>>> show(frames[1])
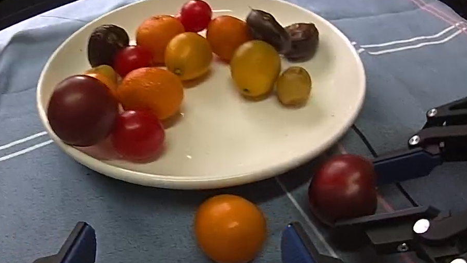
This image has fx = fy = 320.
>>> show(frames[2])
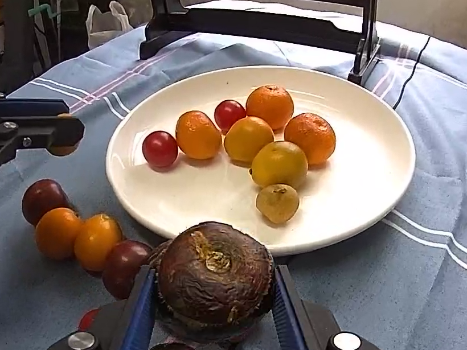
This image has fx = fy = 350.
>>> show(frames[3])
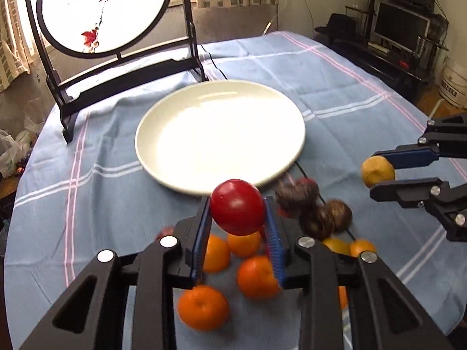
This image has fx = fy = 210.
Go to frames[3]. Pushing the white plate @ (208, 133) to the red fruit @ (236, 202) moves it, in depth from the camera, closer
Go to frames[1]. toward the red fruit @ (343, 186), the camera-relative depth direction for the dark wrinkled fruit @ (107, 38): closer
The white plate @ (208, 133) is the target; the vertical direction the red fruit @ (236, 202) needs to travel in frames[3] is up.
